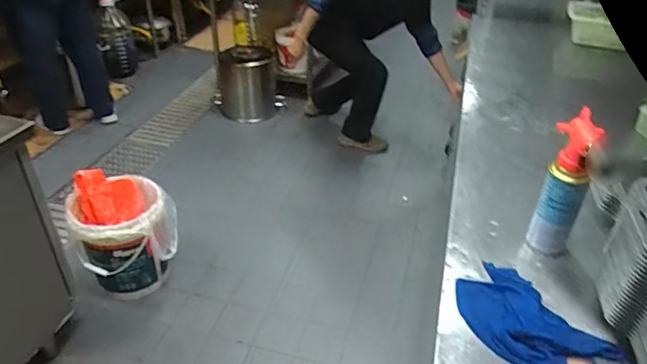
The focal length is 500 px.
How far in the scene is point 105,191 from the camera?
1758mm

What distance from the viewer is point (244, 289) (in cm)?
195.4

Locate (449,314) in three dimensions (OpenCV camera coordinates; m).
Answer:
(0.199, 0.211, 0.791)

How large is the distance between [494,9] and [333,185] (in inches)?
47.19

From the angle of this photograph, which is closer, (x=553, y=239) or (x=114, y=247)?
(x=553, y=239)

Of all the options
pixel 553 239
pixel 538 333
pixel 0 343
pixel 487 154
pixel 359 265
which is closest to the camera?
pixel 538 333

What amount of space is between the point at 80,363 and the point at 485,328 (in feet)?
4.667

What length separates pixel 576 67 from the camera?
2.116m

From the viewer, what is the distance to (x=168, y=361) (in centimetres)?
166.7

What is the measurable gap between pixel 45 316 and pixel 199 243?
0.713 meters

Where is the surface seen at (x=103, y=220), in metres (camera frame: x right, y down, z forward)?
(-0.749, 0.132, 1.698)

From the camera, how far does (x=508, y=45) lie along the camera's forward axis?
7.478 ft

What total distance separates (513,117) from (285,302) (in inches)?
41.38

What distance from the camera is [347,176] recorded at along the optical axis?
2.598 meters

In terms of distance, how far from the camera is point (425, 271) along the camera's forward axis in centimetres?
193.3

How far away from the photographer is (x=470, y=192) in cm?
109.4

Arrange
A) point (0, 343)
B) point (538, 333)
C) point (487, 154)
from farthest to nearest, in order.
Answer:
point (0, 343), point (487, 154), point (538, 333)

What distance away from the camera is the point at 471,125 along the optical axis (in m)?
1.338

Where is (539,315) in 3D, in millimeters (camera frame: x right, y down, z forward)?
(328, 203, 757)

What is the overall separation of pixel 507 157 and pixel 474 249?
0.361 metres

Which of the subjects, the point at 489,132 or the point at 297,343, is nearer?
the point at 489,132

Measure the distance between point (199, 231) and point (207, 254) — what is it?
15.7cm

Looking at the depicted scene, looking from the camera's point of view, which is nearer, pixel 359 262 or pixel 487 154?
pixel 487 154
